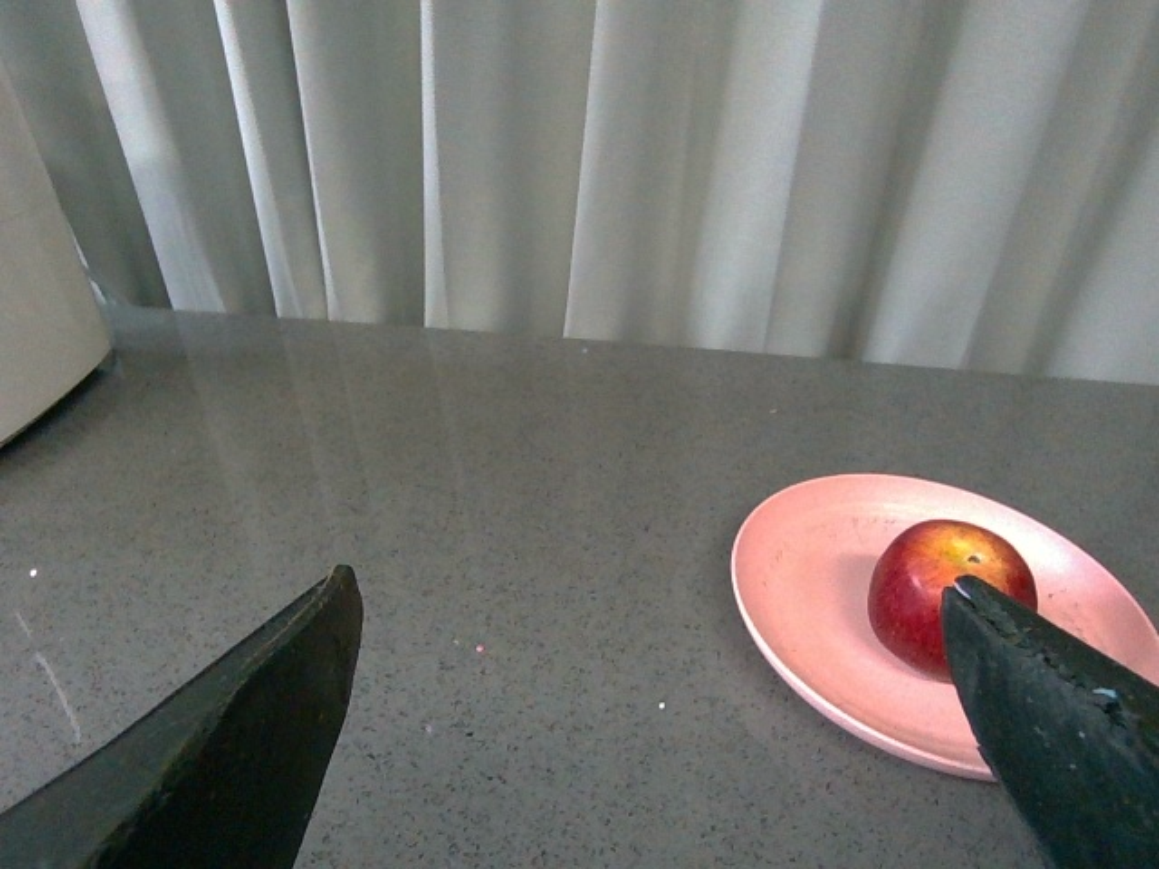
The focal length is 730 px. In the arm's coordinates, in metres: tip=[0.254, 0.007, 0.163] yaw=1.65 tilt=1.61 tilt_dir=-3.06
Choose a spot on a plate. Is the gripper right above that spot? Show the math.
Plate: pixel (808, 578)
Where the gripper would land: below the image
Offset right in the image: about 0.140 m
Offset up in the image: about 0.279 m
Image right, in the arm's axes = (cos(yaw), sin(yaw)) = (cos(1.65), sin(1.65)) = (-0.079, 0.997)
Image up, in the arm's axes = (-sin(yaw), cos(yaw)) = (-0.997, -0.079)
Move = offset right * image right + offset up * image up = 0.140 * (-0.079, 0.997) + 0.279 * (-0.997, -0.079) = (-0.289, 0.118) m
New position = tip + move = (0.254, 0.007) + (-0.289, 0.118) = (-0.035, 0.125) m
Length of the move = sqrt((-0.289)^2 + 0.118^2) = 0.312 m
Lined up (within 0.02 m)? 0.312 >= 0.02, so no
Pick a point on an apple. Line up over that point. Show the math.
Apple: pixel (924, 589)
Where the gripper would land: below the image
Offset right in the image: about 0.170 m
Offset up in the image: about 0.206 m
Image right, in the arm's axes = (cos(yaw), sin(yaw)) = (cos(1.65), sin(1.65)) = (-0.079, 0.997)
Image up, in the arm's axes = (-sin(yaw), cos(yaw)) = (-0.997, -0.079)
Move = offset right * image right + offset up * image up = 0.170 * (-0.079, 0.997) + 0.206 * (-0.997, -0.079) = (-0.219, 0.153) m
New position = tip + move = (0.254, 0.007) + (-0.219, 0.153) = (0.035, 0.160) m
Length of the move = sqrt((-0.219)^2 + 0.153^2) = 0.267 m
Lined up before the move (within 0.02 m)? 0.267 >= 0.02, so no
